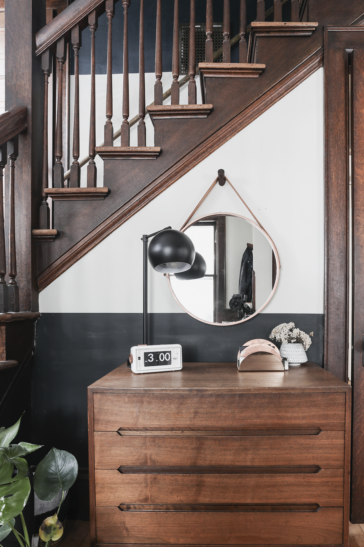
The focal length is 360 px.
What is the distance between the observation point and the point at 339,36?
6.38 ft

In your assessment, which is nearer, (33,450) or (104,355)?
(33,450)

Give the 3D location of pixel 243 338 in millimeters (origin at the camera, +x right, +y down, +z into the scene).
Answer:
(333, 351, 1933)

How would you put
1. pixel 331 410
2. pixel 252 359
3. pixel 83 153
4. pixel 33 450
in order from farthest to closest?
pixel 83 153 > pixel 252 359 > pixel 331 410 > pixel 33 450

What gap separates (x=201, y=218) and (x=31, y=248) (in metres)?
0.91

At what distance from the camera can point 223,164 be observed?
1979 mm

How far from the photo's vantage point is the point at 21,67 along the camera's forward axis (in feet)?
6.51

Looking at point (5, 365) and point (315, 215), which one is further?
point (315, 215)

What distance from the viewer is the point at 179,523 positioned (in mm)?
1371

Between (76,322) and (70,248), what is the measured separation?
0.40 metres

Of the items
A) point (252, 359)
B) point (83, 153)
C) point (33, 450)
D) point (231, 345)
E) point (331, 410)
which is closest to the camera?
point (33, 450)

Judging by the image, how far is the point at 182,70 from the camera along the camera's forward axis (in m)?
2.99

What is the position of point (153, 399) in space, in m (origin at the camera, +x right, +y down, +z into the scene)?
(-0.11, 0.49, 1.39)

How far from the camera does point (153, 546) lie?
54.2 inches

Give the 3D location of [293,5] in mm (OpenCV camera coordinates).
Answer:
(592, -1413, 1966)

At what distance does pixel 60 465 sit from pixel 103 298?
2.91 ft

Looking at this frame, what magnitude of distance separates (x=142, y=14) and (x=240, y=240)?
4.28 feet

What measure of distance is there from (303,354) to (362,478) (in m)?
0.73

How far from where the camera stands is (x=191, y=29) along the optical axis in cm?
197

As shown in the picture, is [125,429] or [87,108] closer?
[125,429]

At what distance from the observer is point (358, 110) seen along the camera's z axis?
6.22 ft

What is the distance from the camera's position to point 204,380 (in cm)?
150

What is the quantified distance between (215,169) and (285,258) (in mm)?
610
